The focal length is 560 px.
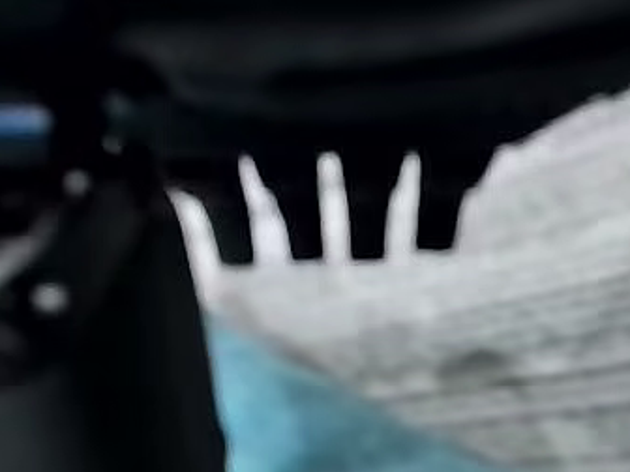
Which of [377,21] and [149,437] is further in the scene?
[149,437]

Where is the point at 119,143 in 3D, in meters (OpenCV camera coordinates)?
(-0.027, -0.013, 0.081)

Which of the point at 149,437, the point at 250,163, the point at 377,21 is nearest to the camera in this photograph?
the point at 377,21

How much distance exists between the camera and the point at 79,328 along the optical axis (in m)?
0.074

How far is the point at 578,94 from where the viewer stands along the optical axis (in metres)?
0.071

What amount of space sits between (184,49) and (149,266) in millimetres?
35

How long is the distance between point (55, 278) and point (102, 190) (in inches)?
0.53

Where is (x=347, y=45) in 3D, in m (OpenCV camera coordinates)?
(0.004, -0.021, 0.062)

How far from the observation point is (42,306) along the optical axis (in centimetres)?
7.1

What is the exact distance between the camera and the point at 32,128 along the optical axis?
72 mm

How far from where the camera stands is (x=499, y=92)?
70 millimetres

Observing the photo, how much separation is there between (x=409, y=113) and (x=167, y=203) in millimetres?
41

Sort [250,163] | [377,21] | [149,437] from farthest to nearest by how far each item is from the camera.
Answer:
[250,163] → [149,437] → [377,21]

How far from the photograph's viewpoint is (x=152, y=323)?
3.38 inches

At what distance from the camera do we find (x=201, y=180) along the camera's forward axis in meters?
0.108

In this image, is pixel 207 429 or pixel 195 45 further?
pixel 207 429

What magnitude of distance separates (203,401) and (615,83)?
0.081 metres

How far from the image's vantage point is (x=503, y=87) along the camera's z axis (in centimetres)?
6.9

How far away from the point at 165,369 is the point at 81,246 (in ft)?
0.080

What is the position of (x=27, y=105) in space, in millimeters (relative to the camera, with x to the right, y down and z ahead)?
(-33, -15, 69)

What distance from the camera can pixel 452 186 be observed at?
11.6 centimetres

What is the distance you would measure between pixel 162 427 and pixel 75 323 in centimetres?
2.4

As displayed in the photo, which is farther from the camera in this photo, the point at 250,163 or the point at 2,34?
the point at 250,163
